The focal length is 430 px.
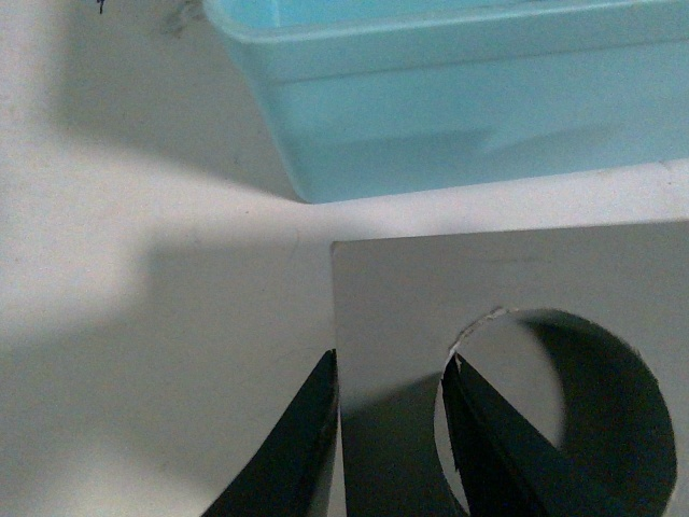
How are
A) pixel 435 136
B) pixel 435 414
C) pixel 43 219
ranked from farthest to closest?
pixel 43 219
pixel 435 136
pixel 435 414

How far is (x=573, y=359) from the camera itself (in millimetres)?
104

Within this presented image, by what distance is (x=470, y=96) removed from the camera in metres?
0.121

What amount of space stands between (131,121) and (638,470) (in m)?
0.232

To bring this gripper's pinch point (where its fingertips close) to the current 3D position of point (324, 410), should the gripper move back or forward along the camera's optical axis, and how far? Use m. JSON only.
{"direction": "back", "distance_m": 0.023}

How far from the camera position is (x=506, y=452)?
0.069 metres

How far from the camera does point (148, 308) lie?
0.586 ft

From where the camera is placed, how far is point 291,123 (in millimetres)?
125

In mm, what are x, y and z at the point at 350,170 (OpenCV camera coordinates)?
(2, -35, 161)

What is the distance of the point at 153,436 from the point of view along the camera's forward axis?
16.4 centimetres

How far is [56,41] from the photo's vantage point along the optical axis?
222 millimetres

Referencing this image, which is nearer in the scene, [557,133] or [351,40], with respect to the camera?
[351,40]

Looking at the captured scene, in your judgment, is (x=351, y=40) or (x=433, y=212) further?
(x=433, y=212)

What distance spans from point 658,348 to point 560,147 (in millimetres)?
96

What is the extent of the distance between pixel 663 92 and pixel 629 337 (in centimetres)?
8.9

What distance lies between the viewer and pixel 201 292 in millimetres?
181

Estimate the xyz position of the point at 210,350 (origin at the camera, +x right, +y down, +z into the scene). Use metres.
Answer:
(-0.054, 0.035, 0.173)

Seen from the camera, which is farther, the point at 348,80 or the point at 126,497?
the point at 126,497

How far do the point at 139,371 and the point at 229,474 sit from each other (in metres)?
0.054

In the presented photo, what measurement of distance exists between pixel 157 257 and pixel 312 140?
0.094 meters

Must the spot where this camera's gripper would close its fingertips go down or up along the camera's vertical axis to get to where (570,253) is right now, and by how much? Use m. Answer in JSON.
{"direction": "up", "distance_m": 0.024}

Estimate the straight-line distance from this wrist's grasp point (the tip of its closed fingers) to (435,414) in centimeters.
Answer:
1.8

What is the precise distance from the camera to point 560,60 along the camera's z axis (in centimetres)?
11.0

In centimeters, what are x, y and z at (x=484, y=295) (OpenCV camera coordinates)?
(3.2, 0.7, 9.6)

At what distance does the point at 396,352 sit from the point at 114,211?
0.158m

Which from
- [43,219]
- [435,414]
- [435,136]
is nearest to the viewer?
[435,414]

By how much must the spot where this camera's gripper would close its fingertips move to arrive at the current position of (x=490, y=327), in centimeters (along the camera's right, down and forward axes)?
(2.6, -0.6, 0.2)
